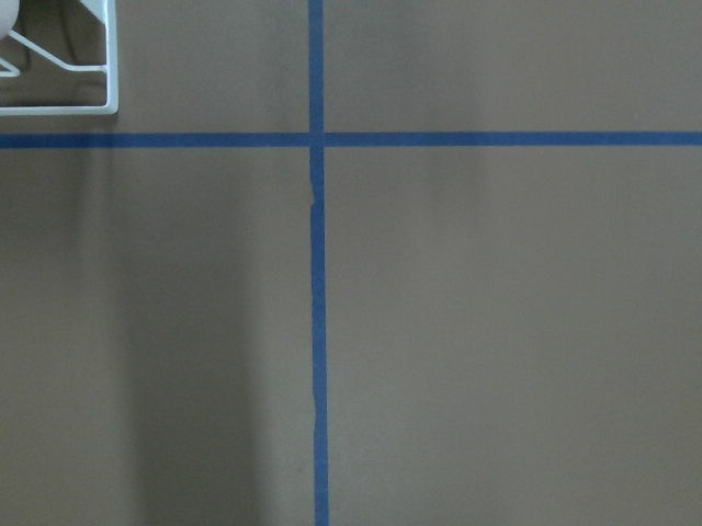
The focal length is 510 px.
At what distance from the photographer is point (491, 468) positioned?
0.363m

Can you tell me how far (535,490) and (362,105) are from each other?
300 mm

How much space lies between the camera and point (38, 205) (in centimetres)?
34.3

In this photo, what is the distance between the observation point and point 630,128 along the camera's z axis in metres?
0.357

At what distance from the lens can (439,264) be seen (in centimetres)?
35.6

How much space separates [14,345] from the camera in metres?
0.346

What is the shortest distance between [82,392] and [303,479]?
0.164 m

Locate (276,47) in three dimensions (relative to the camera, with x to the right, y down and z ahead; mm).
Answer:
(-51, -146, 345)

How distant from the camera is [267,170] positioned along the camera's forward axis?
0.348 meters

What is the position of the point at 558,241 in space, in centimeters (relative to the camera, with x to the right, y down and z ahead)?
(14.6, -1.4, 35.8)

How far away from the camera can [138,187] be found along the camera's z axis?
0.345 m

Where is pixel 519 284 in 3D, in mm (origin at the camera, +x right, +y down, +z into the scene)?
(118, 16, 358)

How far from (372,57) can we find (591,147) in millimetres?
166

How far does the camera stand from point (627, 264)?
1.184ft

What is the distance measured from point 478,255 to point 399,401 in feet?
0.384

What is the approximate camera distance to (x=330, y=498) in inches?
14.15

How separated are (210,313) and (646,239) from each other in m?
0.312

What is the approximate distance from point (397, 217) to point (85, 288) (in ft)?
0.722
